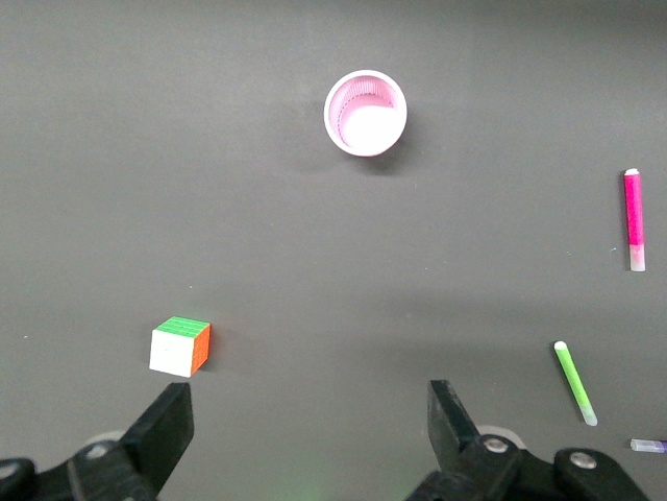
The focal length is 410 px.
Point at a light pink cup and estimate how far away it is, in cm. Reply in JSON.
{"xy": [366, 114], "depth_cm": 51.7}
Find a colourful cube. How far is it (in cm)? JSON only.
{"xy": [181, 347], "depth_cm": 55.8}
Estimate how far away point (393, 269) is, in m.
0.564
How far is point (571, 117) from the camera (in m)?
0.505
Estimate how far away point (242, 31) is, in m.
0.526
